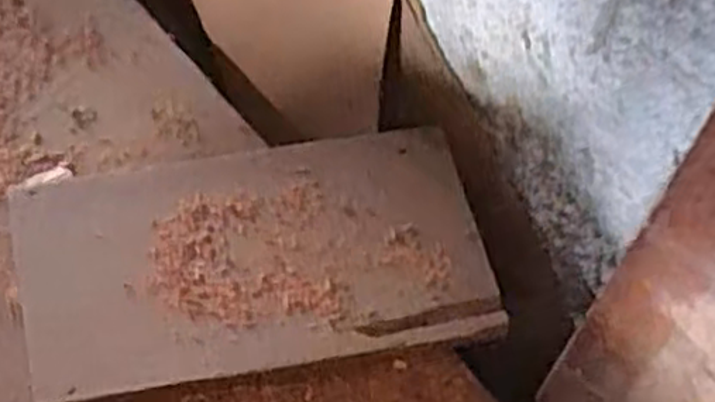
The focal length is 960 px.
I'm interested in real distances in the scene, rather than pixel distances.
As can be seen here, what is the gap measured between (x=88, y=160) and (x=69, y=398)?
22.8 centimetres

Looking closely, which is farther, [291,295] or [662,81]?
[291,295]

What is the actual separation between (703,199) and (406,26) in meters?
0.363

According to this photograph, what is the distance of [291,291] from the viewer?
0.735 m

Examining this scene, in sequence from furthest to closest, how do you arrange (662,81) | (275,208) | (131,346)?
(275,208) → (131,346) → (662,81)

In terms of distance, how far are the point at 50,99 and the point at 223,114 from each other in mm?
157

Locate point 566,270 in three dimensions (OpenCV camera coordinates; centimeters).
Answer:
(16.8, 5.7, 80.2)

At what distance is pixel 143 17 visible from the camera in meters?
0.929

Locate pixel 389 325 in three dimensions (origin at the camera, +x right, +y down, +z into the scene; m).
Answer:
(0.024, 0.094, 0.725)

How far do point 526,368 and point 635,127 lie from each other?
0.939 ft

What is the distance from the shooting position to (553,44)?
678mm

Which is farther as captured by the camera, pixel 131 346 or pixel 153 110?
pixel 153 110

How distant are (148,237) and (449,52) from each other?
28.2cm

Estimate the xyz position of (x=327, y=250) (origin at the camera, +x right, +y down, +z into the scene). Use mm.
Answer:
(-24, 39, 756)

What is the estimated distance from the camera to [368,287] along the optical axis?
2.400 feet

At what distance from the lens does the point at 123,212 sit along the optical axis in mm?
762

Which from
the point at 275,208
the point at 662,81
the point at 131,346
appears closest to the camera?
the point at 662,81

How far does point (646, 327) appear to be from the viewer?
1.927 feet

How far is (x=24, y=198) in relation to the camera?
772mm

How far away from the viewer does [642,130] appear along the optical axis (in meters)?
0.644

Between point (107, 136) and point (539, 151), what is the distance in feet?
1.198

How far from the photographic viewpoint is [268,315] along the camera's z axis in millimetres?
717

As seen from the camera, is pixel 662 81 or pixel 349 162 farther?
pixel 349 162
